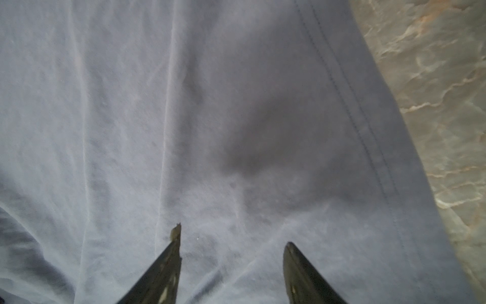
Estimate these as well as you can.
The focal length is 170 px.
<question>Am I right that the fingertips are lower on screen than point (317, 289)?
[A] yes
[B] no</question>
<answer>B</answer>
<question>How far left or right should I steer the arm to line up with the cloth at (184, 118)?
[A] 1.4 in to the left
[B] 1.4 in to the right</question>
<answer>A</answer>
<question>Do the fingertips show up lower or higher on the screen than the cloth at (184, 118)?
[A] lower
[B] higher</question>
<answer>A</answer>
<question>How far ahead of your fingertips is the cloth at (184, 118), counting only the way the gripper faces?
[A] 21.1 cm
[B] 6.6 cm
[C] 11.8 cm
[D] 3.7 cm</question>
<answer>B</answer>
